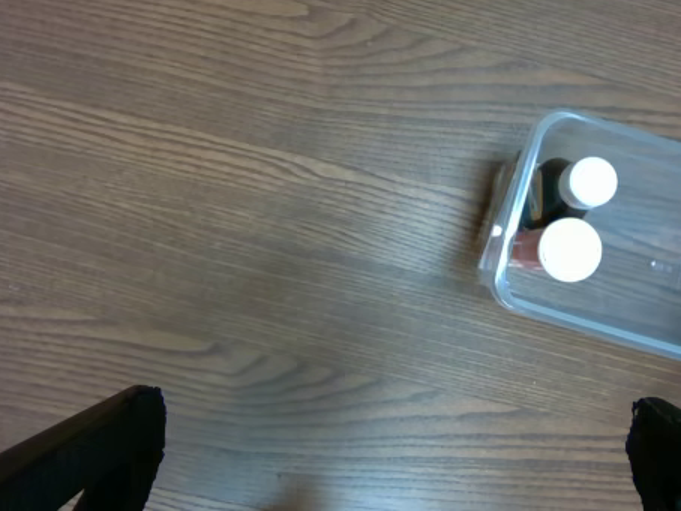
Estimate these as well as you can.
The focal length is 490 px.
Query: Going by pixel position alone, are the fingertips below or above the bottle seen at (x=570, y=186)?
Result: The fingertips appear below the bottle seen at (x=570, y=186) in the photo.
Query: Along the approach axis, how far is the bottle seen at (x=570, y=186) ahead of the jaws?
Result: 20.5cm forward.
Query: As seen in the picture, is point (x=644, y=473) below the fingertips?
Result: Yes.
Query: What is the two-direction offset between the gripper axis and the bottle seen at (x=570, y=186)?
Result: It's 10.5cm to the right and 2.5cm down.
